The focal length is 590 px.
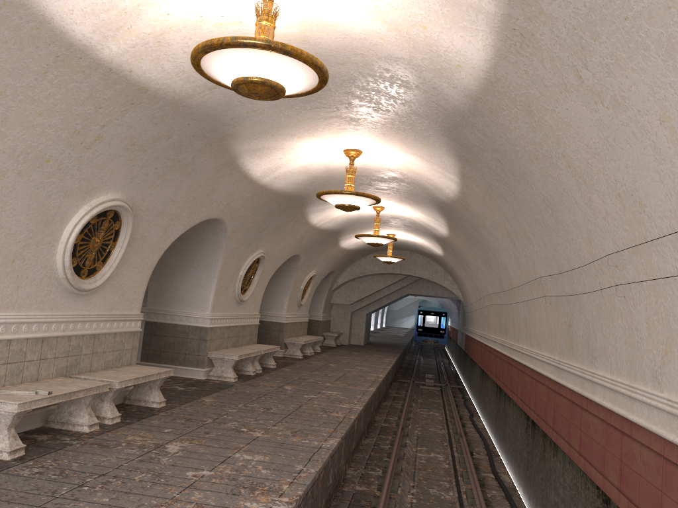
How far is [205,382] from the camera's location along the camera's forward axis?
10.6 metres

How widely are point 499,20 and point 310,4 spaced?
170 cm

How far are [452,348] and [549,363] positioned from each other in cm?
2949

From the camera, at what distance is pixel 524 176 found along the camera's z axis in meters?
5.83

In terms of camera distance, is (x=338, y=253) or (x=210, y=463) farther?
(x=338, y=253)

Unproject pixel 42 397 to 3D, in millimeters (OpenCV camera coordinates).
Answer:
(-2754, 1330, 5446)

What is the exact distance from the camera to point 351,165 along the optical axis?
9.08 m

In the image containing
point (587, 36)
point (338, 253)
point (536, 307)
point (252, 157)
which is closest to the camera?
point (587, 36)

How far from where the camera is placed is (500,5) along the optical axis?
361 cm

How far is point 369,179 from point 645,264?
7.49m

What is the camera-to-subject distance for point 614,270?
449 centimetres

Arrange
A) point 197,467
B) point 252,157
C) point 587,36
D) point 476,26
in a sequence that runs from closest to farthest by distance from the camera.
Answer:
point 587,36 → point 476,26 → point 197,467 → point 252,157

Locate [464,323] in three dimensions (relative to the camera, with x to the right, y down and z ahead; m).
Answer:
(5.25, 2.93, 24.59)

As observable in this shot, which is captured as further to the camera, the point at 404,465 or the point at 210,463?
the point at 404,465

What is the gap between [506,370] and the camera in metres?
11.0

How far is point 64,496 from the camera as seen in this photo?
14.4ft

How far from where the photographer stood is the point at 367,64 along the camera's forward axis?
5.72 m

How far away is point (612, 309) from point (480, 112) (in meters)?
2.10

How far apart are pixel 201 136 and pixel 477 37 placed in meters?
3.99

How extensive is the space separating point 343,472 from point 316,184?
16.8ft

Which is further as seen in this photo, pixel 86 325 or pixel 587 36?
pixel 86 325

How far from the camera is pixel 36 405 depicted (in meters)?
5.37

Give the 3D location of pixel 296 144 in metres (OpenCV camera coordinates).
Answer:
(-0.63, -1.60, 8.60)
